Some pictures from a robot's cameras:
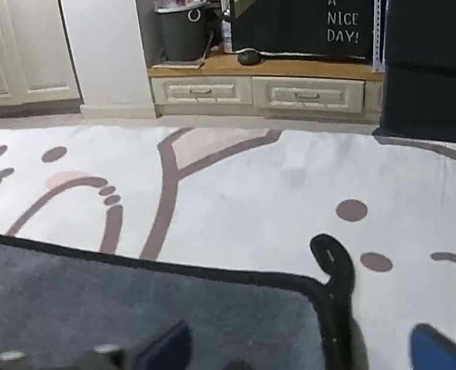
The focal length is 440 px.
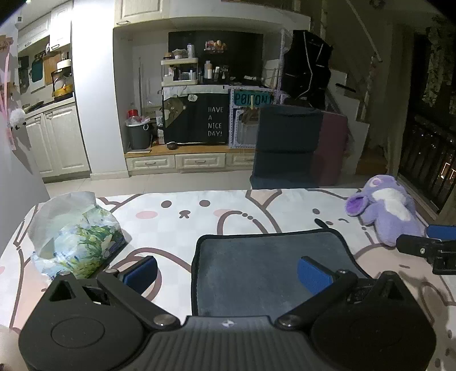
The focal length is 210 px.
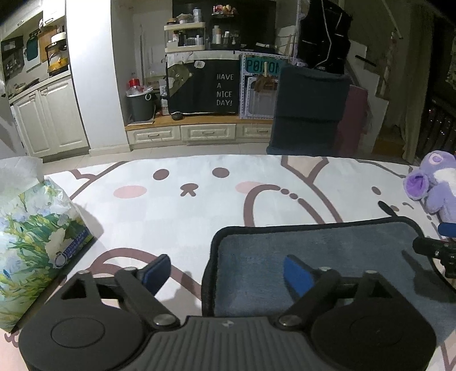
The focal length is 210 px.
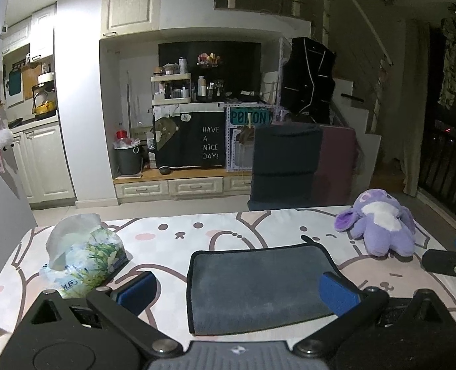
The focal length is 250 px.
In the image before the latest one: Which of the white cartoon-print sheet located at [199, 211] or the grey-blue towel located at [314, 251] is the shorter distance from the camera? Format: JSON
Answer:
{"answer": "grey-blue towel"}
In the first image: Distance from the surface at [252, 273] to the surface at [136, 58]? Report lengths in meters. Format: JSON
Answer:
{"answer_m": 1.96}
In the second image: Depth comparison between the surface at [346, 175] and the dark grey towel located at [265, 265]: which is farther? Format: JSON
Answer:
{"answer": "surface at [346, 175]"}
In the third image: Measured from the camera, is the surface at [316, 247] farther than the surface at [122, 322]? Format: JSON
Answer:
{"answer": true}
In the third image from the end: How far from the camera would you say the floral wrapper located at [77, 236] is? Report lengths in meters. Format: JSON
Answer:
{"answer_m": 0.27}
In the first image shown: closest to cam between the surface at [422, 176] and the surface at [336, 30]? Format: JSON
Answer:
{"answer": "surface at [422, 176]"}
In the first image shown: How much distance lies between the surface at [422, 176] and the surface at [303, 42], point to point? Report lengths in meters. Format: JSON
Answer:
{"answer_m": 1.67}
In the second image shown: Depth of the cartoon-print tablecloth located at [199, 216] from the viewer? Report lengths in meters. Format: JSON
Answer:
{"answer_m": 0.45}
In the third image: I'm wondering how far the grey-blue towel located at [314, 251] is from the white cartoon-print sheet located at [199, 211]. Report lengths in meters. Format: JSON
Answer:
{"answer_m": 0.14}
